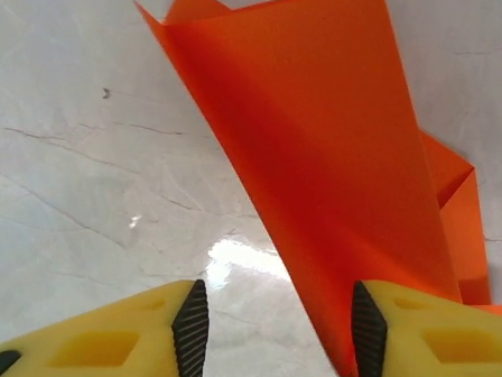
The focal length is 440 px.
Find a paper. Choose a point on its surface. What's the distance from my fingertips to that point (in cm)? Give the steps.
Where the fingertips would meet: at (278, 303), depth ≈ 9.3 cm
Paper: at (295, 80), depth ≈ 12.7 cm
Forward = object depth − fingertip depth = 12.7 − 9.3 = 3.4 cm
Right of the fingertips ≈ 0.5 cm
Down from the fingertips ≈ -5.2 cm
Distance = √(forward² + right² + down²) = √(3.4² + 0.5² + (-5.2)²) = 6.2 cm
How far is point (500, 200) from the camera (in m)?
0.12
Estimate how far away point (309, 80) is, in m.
0.13
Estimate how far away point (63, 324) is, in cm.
7.1
